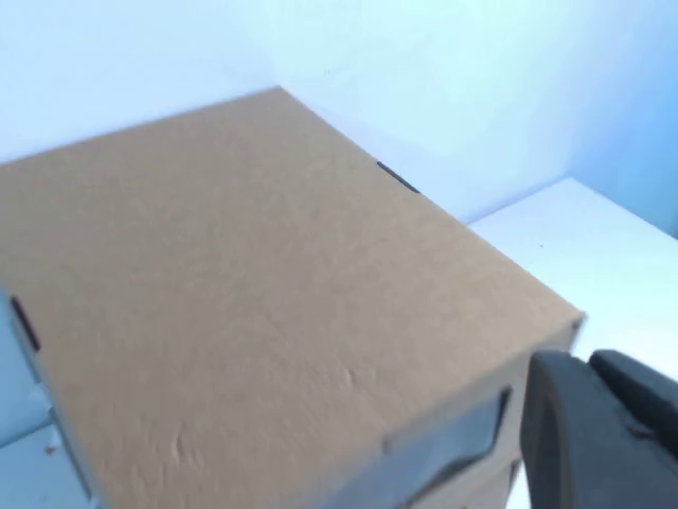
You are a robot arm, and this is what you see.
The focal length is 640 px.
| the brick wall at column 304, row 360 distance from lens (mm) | Not visible. |
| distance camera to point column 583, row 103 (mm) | 883 |
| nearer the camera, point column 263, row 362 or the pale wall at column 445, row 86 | point column 263, row 362 |
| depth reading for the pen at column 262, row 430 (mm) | Not in view. |
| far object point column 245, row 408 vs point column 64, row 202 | point column 64, row 202 |
